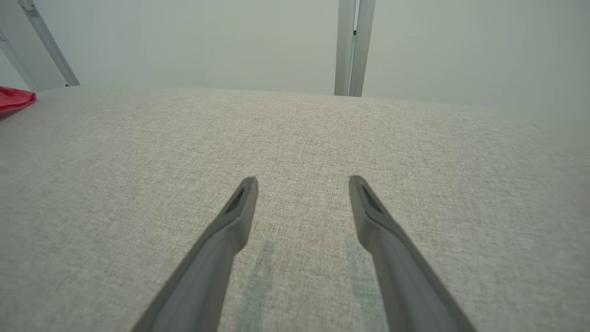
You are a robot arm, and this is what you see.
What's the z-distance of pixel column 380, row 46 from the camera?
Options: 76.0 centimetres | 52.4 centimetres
52.4 centimetres
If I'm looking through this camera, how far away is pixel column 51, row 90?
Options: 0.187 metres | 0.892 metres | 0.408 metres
0.408 metres
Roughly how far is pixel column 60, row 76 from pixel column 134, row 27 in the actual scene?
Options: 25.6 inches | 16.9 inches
16.9 inches
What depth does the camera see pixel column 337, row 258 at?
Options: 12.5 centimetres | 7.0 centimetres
12.5 centimetres
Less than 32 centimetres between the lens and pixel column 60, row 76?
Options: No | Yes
No
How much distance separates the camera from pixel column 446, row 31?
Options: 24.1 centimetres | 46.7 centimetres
46.7 centimetres
